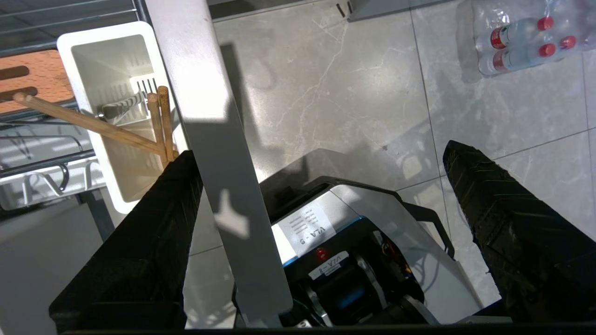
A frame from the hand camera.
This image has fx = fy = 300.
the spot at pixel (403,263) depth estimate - 28.6 inches
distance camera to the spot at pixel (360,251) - 29.4 inches
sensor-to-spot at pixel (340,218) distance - 26.1 inches
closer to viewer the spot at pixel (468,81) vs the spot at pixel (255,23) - the spot at pixel (255,23)
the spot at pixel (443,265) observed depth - 28.7 inches
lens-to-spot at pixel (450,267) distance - 29.0 inches
